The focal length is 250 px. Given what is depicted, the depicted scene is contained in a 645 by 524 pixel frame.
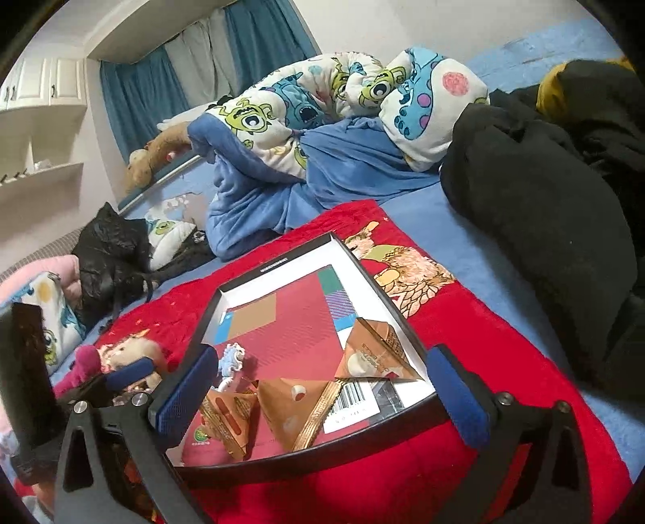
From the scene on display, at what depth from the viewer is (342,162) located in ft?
2.298

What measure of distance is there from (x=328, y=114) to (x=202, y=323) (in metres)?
0.940

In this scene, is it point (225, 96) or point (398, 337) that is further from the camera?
point (225, 96)

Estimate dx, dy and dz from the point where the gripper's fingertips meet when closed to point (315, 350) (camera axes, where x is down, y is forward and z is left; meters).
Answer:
(0.031, 0.083, 0.006)

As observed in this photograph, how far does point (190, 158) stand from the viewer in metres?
1.057

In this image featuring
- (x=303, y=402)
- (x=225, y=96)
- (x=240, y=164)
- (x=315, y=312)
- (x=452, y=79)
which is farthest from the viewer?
(x=225, y=96)

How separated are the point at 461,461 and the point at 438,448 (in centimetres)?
1.7

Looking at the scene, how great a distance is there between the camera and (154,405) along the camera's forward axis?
0.200 ft

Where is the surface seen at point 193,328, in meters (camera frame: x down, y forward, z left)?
(0.097, 0.389, 0.225)

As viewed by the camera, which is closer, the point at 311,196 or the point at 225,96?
the point at 311,196

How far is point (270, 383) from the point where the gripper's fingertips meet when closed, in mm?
52

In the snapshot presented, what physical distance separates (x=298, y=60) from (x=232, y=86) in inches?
20.59

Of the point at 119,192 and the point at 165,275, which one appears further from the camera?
the point at 119,192

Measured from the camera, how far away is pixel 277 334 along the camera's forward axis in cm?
26.0

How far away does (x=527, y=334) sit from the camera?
5.30 inches

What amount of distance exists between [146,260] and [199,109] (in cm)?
105.3

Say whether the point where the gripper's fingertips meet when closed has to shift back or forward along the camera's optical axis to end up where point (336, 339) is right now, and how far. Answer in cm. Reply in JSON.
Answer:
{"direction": "forward", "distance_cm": 8.3}

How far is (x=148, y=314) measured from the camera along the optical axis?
573 mm

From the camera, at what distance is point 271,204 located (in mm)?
746

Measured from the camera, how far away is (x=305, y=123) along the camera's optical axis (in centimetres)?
78.3

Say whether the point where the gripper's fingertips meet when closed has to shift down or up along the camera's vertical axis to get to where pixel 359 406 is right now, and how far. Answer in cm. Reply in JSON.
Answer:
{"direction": "down", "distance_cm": 5.0}

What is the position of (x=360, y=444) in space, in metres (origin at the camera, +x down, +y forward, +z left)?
(0.087, 0.104, -0.020)

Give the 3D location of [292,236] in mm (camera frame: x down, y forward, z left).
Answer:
(-90, 603, 72)

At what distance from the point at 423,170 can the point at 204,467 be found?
2.513 ft

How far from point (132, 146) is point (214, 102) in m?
0.715

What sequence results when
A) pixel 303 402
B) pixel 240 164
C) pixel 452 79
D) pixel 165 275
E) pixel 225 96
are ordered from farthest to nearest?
pixel 225 96 > pixel 165 275 > pixel 240 164 > pixel 452 79 > pixel 303 402

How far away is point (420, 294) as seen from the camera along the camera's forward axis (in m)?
0.223
